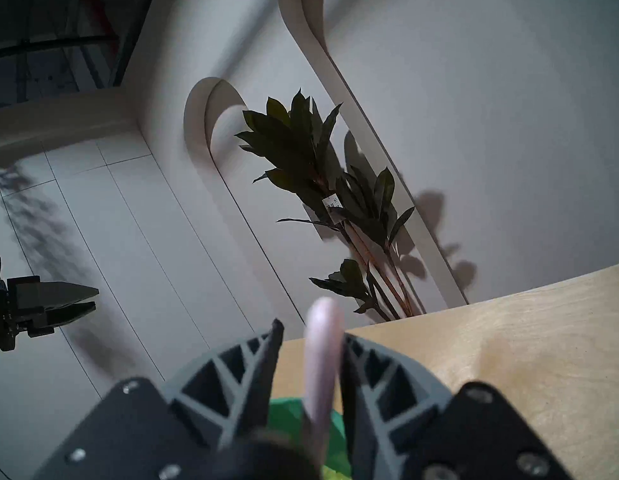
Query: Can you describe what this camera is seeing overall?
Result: The view is tilted and shows a gripper's two dark fingers in the foreground with a slim pale pink object between them, and something green just behind. Beyond that are a light wooden surface, a leafy plant and pale walls with arched recesses. Part of another dark gripper-like device pokes in from the left.
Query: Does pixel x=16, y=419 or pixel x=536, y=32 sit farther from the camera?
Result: pixel x=16, y=419
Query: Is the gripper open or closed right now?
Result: Mostly closed, around a slim pink object
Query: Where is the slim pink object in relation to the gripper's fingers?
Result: The slim pink object is between the gripper's two fingers.
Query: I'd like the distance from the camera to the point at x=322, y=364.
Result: ~0.089 metres
